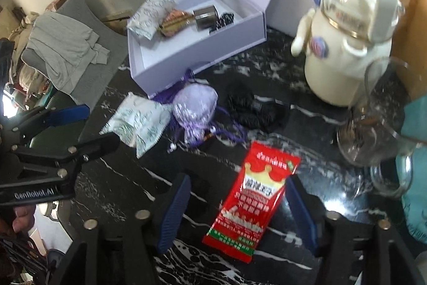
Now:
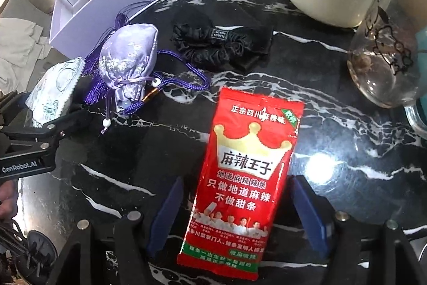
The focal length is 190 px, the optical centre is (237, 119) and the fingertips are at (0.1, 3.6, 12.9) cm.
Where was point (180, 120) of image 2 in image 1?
[224, 155]
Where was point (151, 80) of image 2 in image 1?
[209, 127]
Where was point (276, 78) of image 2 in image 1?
[287, 139]
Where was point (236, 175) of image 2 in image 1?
[252, 193]
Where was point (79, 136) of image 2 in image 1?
[152, 151]
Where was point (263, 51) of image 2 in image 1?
[281, 121]
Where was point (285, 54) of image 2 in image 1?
[296, 123]
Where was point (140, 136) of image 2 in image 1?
[195, 160]
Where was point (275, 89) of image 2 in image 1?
[285, 146]
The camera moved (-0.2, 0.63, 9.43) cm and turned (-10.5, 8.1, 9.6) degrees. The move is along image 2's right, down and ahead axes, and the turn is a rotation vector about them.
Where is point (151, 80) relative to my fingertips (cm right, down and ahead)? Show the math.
Match in image 1: (209, 127)
Lens distortion: too large to triangulate
Estimated depth ~ 13.6 cm
Right of the camera ~ -6.8 cm
Down from the camera ~ -3.1 cm
Offset = (right, down, depth) - fingertips = (-6.8, -3.1, 13.6) - (0.1, 3.6, 12.9) = (-6.9, -6.7, 0.7) cm
Would closing now pinch that exact spot? no
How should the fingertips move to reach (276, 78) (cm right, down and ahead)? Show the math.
Match in image 1: (287, 139)
Lens distortion: too large to triangulate
Estimated depth ~ 14.6 cm
Right of the camera = (x - centre x) * depth / focal length = (276 - 237) * 14.6 / 190 = 3.0 cm
Down from the camera = (y - centre y) * depth / focal length = (78 - 119) * 14.6 / 190 = -3.2 cm
Offset = (right, down, depth) - fingertips = (3.0, -3.2, 14.6) - (0.1, 3.6, 12.9) = (2.9, -6.8, 1.7) cm
Would closing now pinch that exact spot? no
